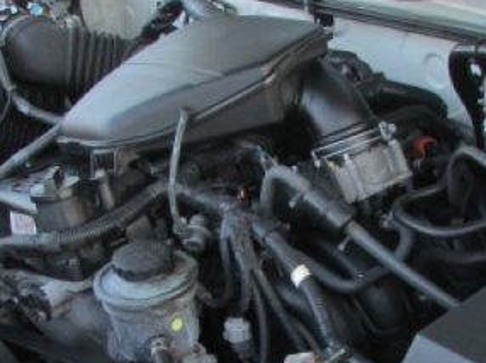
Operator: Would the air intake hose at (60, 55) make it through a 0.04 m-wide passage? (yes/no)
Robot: No
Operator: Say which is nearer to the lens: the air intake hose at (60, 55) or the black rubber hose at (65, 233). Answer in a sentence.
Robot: In the comparison between the air intake hose at (60, 55) and the black rubber hose at (65, 233), the closer to the camera is the black rubber hose.
